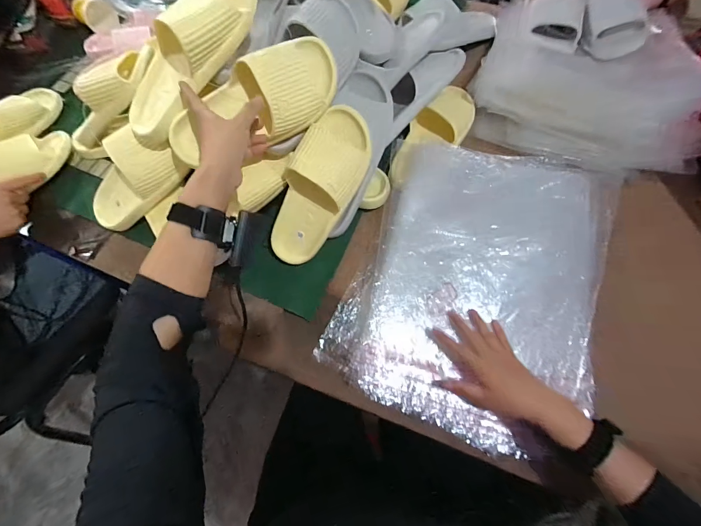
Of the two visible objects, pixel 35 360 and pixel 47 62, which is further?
pixel 47 62

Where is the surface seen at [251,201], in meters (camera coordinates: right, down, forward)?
(-0.152, -0.094, 0.512)

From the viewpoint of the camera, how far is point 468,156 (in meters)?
0.581

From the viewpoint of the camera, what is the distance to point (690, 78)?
54.9 centimetres

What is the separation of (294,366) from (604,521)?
17.14 inches

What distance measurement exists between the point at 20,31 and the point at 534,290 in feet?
3.815

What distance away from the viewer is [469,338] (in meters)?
0.475

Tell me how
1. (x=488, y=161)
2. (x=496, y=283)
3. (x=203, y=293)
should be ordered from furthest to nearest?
1. (x=488, y=161)
2. (x=496, y=283)
3. (x=203, y=293)

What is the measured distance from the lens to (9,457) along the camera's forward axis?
1050 mm

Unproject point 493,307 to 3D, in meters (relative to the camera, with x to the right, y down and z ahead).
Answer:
(0.218, 0.067, 0.511)

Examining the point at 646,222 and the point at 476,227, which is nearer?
the point at 476,227

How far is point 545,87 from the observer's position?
65.3 cm

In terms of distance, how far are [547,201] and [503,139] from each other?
0.554 ft

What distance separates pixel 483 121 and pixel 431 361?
468mm

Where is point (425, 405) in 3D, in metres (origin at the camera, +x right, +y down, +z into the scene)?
(0.109, 0.206, 0.483)

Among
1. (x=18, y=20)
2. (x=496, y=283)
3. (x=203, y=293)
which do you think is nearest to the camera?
(x=203, y=293)

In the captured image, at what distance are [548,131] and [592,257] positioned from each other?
0.997ft

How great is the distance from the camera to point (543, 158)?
576 mm

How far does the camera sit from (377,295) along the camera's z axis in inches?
19.96

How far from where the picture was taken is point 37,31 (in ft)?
2.480

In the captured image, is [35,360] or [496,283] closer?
[496,283]

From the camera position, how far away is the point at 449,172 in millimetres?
571

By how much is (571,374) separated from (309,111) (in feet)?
1.662
